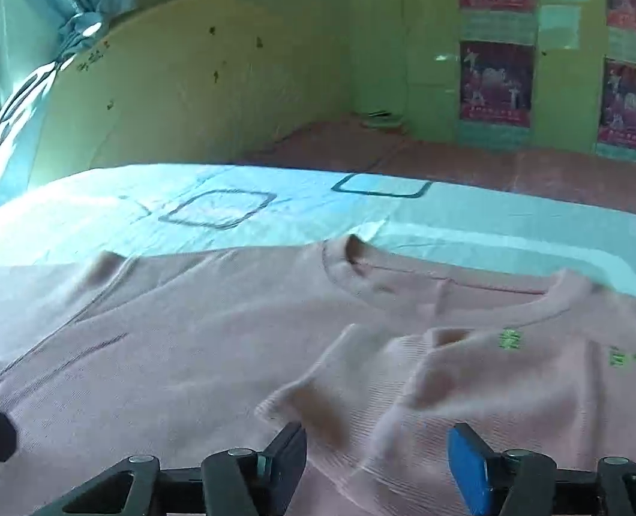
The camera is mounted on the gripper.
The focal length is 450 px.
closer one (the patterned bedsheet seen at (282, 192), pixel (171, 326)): pixel (171, 326)
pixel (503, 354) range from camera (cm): 22.4
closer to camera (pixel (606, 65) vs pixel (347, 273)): pixel (347, 273)
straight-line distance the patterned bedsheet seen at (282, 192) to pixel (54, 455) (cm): 38.1
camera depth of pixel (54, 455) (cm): 18.4
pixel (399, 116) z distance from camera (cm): 241.0
